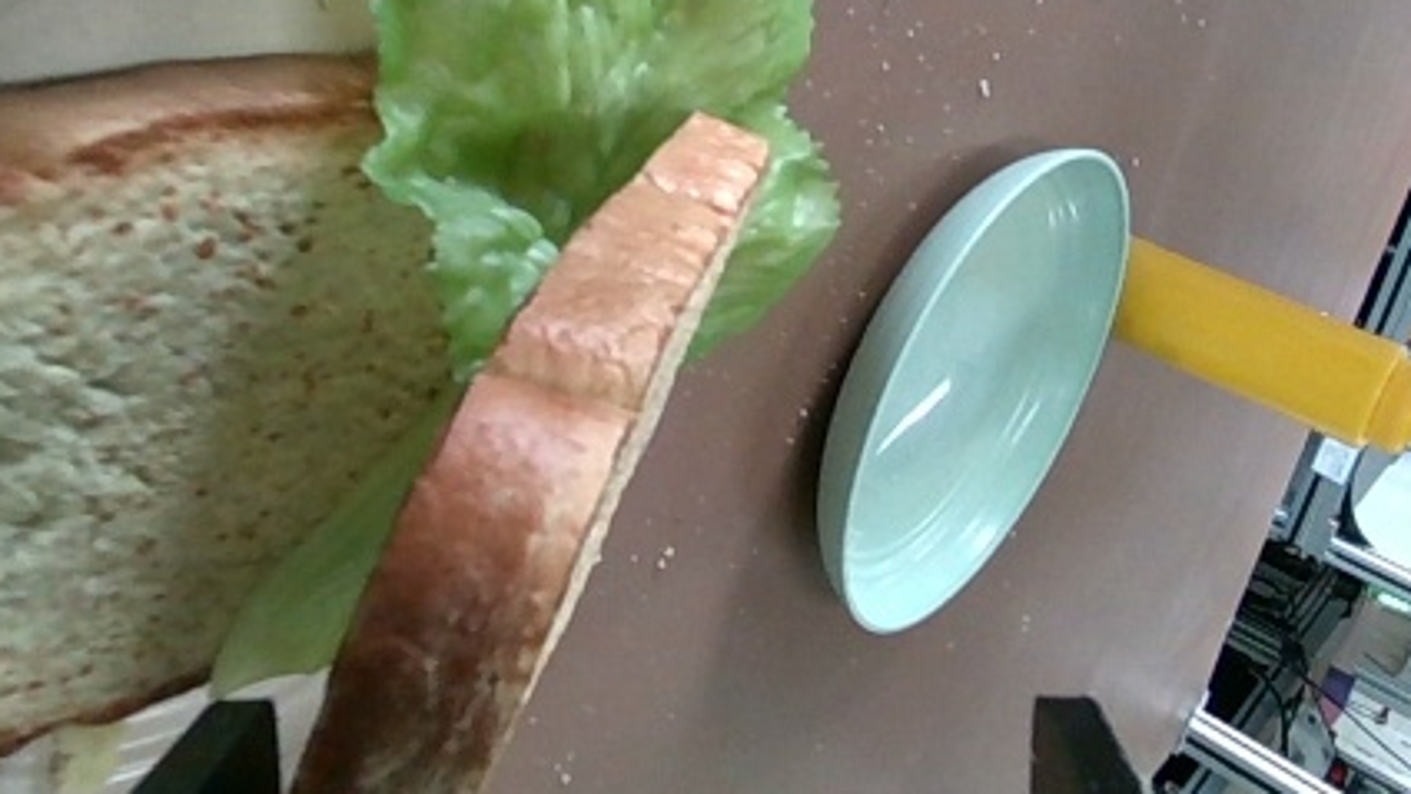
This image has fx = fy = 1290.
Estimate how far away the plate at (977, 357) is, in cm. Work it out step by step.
True size ≈ 19.2 cm
Edges: (851, 612), (1082, 151)
Apparent size = √((1082 − 851)² + (612 − 151)²) = 516 px
Distance = focal length × true size / apparent size = 1290 × 19.2 / 516 = 48.0 cm
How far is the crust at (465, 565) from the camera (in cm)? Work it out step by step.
True size ≈ 2.0 cm
Edges: (397, 536), (568, 610)
Apparent size = √((568 − 397)² + (610 − 536)²) = 186 px
Distance = focal length × true size / apparent size = 1290 × 2.0 / 186 = 13.9 cm
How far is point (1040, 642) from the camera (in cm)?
81.9
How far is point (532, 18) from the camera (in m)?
0.220
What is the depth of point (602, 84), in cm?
23.8
